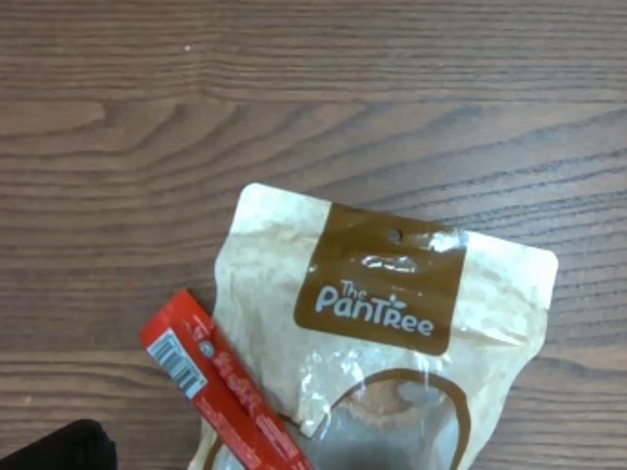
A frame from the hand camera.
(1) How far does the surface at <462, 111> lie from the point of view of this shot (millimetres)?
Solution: Approx. 285mm.
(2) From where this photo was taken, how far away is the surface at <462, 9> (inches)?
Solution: Approx. 11.4in.
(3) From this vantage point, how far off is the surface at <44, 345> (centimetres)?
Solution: Approx. 30.7cm.
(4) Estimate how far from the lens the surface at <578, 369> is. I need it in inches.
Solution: Approx. 10.5in.
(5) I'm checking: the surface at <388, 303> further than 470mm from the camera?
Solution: Nope.
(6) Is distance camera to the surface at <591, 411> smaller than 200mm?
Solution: Nope.
